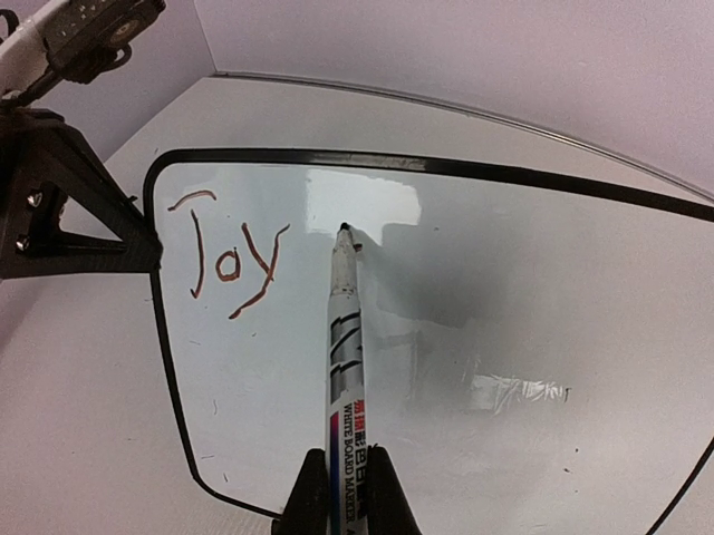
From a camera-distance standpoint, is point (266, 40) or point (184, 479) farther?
point (266, 40)

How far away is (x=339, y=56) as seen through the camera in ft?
1.681

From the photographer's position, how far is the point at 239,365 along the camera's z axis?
16.9 centimetres

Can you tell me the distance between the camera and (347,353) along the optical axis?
101mm

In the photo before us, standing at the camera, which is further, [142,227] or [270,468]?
[270,468]

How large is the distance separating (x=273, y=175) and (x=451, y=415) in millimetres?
121

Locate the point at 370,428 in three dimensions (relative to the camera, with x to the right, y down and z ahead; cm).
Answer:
(1.0, 7.2, 16.3)

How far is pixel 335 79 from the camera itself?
552 mm

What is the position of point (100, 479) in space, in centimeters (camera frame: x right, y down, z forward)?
(-20.6, 17.6, 24.0)

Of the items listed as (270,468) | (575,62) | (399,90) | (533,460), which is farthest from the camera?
(399,90)

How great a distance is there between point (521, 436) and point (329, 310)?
0.352 feet

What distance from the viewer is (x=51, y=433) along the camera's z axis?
0.265m

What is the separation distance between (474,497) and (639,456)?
3.44 inches

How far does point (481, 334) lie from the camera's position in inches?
5.40

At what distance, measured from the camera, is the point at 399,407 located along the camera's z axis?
15.6cm

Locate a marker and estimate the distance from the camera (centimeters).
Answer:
(343,334), 10.5 centimeters

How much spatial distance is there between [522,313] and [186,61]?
70.0 cm

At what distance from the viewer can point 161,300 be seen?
0.553 feet
